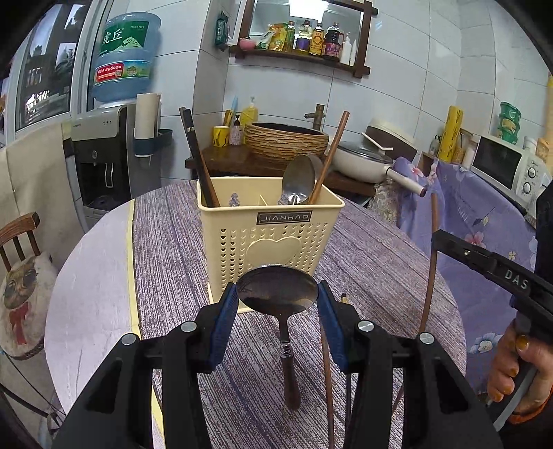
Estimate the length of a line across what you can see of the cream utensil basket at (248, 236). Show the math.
Actual size ≈ 13.0 cm
Edge pixels: (203, 240), (334, 224)
Size in pixels = sqrt((334 - 203)^2 + (240 - 224)^2) = 132 px
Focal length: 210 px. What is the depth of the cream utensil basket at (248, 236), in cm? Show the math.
Distance from the camera = focal length * actual size / size in pixels = 210 * 13.0 / 132 = 20.7 cm
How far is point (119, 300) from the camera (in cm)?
22.3
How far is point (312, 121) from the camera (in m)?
1.07
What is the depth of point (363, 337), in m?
0.07
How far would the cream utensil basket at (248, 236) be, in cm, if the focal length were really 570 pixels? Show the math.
Distance from the camera = focal length * actual size / size in pixels = 570 * 13.0 / 132 = 56.1 cm
